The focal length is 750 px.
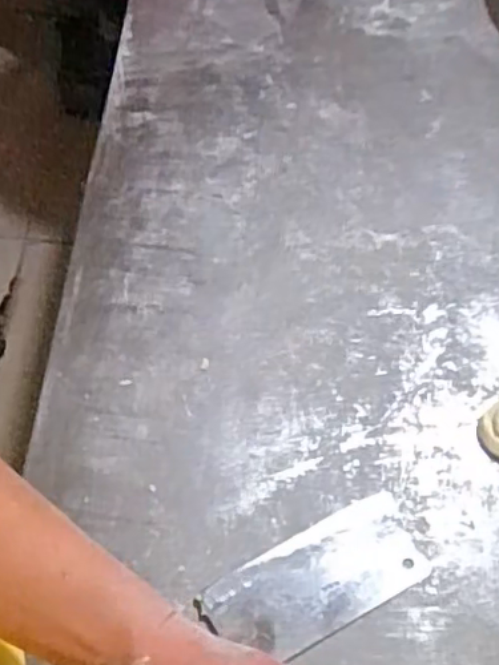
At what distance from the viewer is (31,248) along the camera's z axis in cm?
166.4

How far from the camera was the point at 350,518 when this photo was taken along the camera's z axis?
0.577 meters

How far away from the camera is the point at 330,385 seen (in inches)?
24.93

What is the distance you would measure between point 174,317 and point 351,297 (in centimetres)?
15.6

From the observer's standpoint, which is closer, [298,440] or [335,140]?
[298,440]

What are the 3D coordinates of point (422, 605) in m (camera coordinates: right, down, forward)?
(0.135, 0.212, 0.546)

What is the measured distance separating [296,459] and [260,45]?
0.414 meters

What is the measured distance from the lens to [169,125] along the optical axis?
0.766 meters

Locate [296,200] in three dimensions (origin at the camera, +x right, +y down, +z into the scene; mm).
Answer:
(44, -114, 718)

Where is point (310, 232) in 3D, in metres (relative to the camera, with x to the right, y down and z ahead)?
(0.057, -0.084, 0.702)

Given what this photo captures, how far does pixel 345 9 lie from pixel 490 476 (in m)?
0.478

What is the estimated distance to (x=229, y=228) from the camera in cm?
71.2

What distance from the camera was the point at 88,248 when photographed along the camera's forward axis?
699 mm

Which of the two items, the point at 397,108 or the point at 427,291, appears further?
the point at 397,108

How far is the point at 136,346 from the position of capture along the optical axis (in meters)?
0.659

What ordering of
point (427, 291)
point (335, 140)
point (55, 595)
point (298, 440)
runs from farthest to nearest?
point (335, 140) → point (427, 291) → point (298, 440) → point (55, 595)

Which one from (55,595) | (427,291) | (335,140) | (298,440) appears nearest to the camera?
(55,595)

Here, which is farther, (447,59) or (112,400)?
(447,59)

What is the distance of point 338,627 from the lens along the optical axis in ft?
1.761

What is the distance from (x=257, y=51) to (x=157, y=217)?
0.198 metres

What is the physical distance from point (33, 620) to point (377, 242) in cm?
46.5

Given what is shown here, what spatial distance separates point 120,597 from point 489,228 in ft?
1.629

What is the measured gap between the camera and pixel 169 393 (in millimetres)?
638
